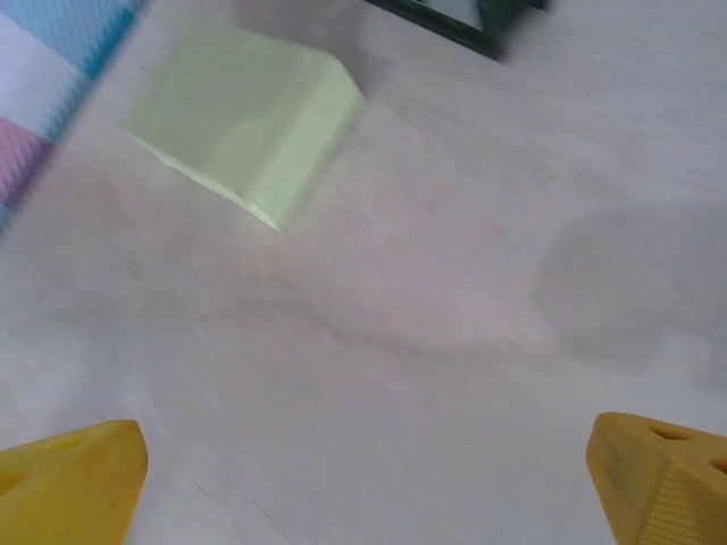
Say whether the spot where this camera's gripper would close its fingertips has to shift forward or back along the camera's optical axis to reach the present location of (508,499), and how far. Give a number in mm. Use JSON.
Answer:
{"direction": "forward", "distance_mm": 107}

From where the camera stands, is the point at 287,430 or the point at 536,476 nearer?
the point at 536,476

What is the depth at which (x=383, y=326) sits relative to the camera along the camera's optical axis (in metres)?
0.25

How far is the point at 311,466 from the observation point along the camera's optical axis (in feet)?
0.79

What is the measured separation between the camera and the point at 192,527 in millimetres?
260

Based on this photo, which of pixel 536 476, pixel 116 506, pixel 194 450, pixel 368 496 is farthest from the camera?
pixel 194 450

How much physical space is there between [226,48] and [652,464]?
0.33 m

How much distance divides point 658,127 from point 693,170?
28 mm

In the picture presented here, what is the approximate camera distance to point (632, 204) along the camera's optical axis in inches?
8.44

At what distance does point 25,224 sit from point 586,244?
0.48m

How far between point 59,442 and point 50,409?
0.32m

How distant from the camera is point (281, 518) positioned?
0.24 metres

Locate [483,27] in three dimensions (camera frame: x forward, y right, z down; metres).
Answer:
(0.244, 0.069, -0.136)

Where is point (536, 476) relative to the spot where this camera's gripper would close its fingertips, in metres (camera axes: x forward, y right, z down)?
(0.105, 0.078, 0.055)

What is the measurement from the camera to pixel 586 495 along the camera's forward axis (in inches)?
7.44

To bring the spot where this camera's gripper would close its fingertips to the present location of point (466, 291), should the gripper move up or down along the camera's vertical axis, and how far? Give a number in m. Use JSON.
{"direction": "up", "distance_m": 0.026}

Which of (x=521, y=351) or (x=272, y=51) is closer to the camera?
(x=521, y=351)

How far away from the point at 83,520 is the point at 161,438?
0.24 metres

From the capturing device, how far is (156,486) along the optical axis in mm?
278

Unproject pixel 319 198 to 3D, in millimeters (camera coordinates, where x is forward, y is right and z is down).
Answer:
(292, -25, -50)

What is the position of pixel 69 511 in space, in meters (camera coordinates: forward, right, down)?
(0.072, -0.047, 0.039)

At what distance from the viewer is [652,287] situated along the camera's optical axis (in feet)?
0.66

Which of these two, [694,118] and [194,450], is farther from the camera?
[194,450]

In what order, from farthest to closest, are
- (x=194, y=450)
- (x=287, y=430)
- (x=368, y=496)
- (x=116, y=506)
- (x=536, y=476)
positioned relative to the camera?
(x=194, y=450) → (x=287, y=430) → (x=368, y=496) → (x=536, y=476) → (x=116, y=506)

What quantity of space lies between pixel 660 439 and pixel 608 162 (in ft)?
0.61

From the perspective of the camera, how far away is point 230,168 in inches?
10.77

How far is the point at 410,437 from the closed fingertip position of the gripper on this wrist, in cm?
14.3
